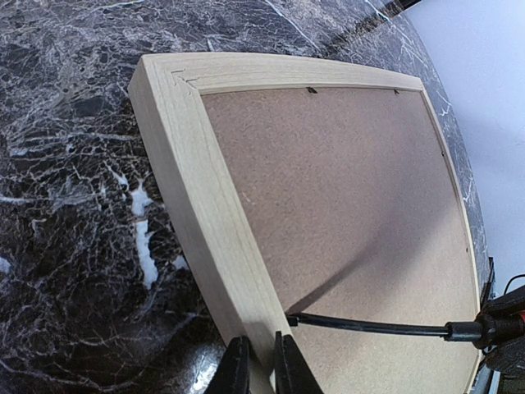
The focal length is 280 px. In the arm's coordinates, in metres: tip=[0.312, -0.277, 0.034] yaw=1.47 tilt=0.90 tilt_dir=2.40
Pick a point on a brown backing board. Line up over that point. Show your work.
Brown backing board: pixel (340, 171)
Spot straight below the gripper: (262, 347)
Gap right in the picture ≈ 0.057 m
Gap up in the picture ≈ 0.080 m
Picture right, in the arm's axes = (cos(yaw), sin(yaw)) = (cos(1.47), sin(1.47)) = (0.101, 0.995)
Picture up, in the arm's axes = (-sin(yaw), cos(yaw)) = (-0.995, 0.101)
Move = gap right × picture right + gap up × picture up = 0.057 × (0.101, 0.995) + 0.080 × (-0.995, 0.101) = (-0.074, 0.065) m
New position = tip + move = (0.312, -0.277) + (-0.074, 0.065) = (0.238, -0.212) m
Length of the move = √((-0.074)² + 0.065²) = 0.098 m
Lined up before the move (within 0.02 m)? 0.098 ≥ 0.02, so no
